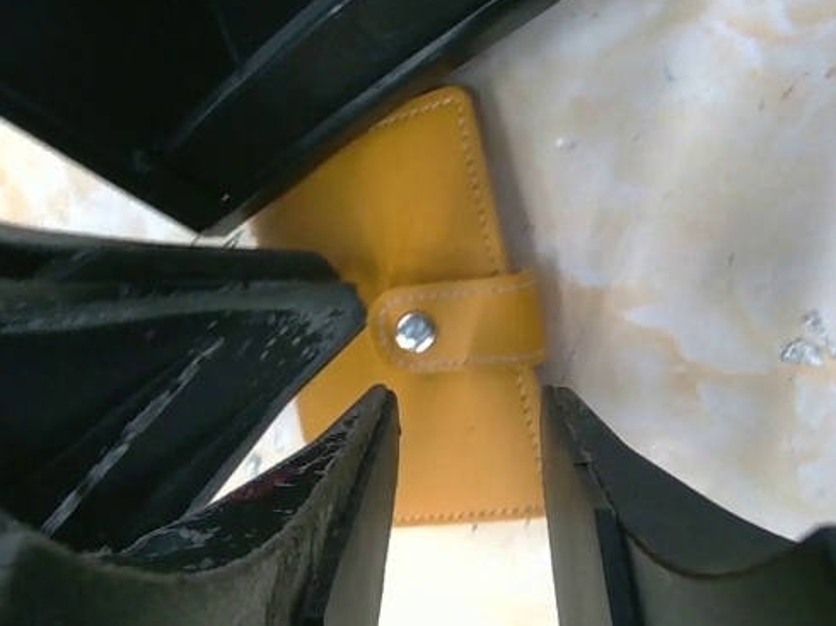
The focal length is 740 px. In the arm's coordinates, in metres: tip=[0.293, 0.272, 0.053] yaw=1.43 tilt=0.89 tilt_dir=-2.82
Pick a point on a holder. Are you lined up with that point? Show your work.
Holder: at (425, 208)
Going straight down, the gripper lands at: (525, 378)
Offset right in the image: about -0.027 m
Offset up in the image: about 0.039 m
Image right, in the arm's axes = (cos(yaw), sin(yaw)) = (cos(1.43), sin(1.43)) = (0.140, 0.990)
Image up, in the arm's axes = (-sin(yaw), cos(yaw)) = (-0.990, 0.140)
Move = offset right * image right + offset up * image up = -0.027 * (0.140, 0.990) + 0.039 * (-0.990, 0.140) = (-0.042, -0.021) m
New position = tip + move = (0.293, 0.272) + (-0.042, -0.021) = (0.251, 0.251) m
Distance to move = sqrt((-0.042)^2 + (-0.021)^2) = 0.047 m
Lined up (within 0.02 m)? 0.047 >= 0.02, so no
